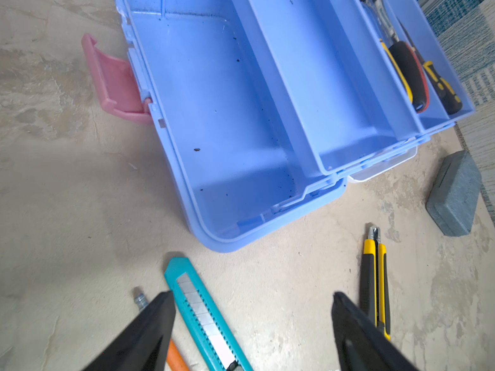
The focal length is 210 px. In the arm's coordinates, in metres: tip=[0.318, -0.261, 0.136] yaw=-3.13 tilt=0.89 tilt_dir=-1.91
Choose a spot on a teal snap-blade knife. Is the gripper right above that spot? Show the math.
Teal snap-blade knife: at (220, 349)
Spot straight below the gripper: (201, 287)
Gap right in the picture ≈ 0.020 m
Gap up in the picture ≈ -0.048 m
Picture right, in the arm's axes = (cos(yaw), sin(yaw)) = (cos(-3.13), sin(-3.13)) = (-1.000, -0.012)
Picture up, in the arm's axes = (-sin(yaw), cos(yaw)) = (0.012, -1.000)
Move = gap right · picture right + gap up · picture up = 0.020 · (-1.000, -0.012) + (-0.048) · (0.012, -1.000) = (-0.021, 0.048) m
Target = tip + move = (0.318, -0.261) + (-0.021, 0.048) = (0.297, -0.213) m
Length of the move = √((-0.021)² + 0.048²) = 0.052 m
Lined up (within 0.02 m)? 0.052 ≥ 0.02, so no
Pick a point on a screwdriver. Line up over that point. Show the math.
Screwdriver: at (450, 99)
Spot straight below the gripper: (201, 287)
Gap right in the picture ≈ 0.222 m
Gap up in the picture ≈ 0.165 m
Picture right, in the arm's axes = (cos(yaw), sin(yaw)) = (cos(-3.13), sin(-3.13)) = (-1.000, -0.012)
Picture up, in the arm's axes = (-sin(yaw), cos(yaw)) = (0.012, -1.000)
Move = gap right · picture right + gap up · picture up = 0.222 · (-1.000, -0.012) + 0.165 · (0.012, -1.000) = (-0.220, -0.168) m
Target = tip + move = (0.318, -0.261) + (-0.220, -0.168) = (0.098, -0.429) m
Length of the move = √((-0.220)² + (-0.168)²) = 0.277 m
Already lined up (within 0.02 m)? 0.277 ≥ 0.02, so no
